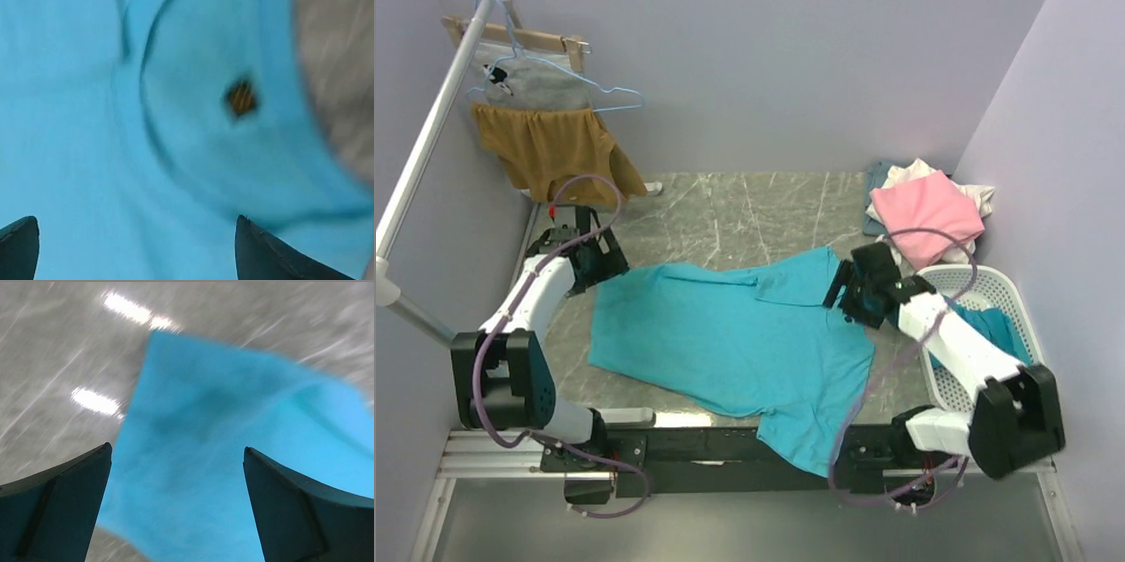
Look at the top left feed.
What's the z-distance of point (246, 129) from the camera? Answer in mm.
210 millimeters
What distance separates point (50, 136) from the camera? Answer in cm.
23.8 centimeters
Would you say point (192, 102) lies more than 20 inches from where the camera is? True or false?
False
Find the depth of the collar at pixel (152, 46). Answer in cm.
20.9 centimeters
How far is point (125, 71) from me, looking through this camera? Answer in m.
0.215 meters
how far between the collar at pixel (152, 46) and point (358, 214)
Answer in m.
0.134 meters
